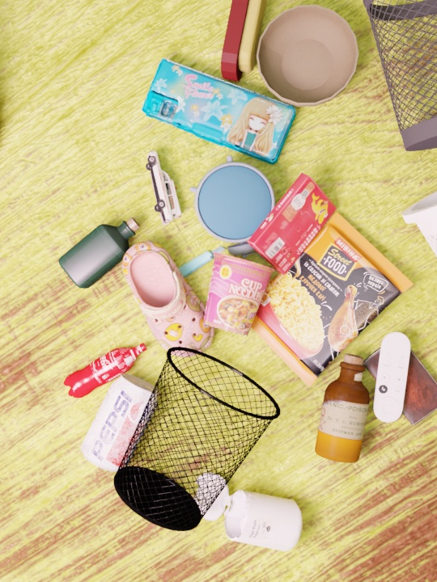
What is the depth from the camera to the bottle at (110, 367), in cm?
116.6
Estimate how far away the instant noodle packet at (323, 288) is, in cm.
113.5
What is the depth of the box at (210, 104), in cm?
115.4
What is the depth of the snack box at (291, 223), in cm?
111.5
